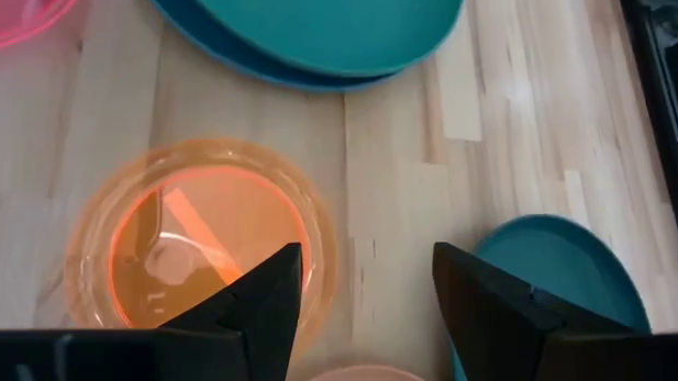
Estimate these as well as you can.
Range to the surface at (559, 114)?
It's roughly 37.1 cm from the lens.
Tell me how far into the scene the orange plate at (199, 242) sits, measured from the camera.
Close to 22.9 cm.
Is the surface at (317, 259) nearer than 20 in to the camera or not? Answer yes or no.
yes
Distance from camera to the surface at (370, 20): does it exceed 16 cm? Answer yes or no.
yes
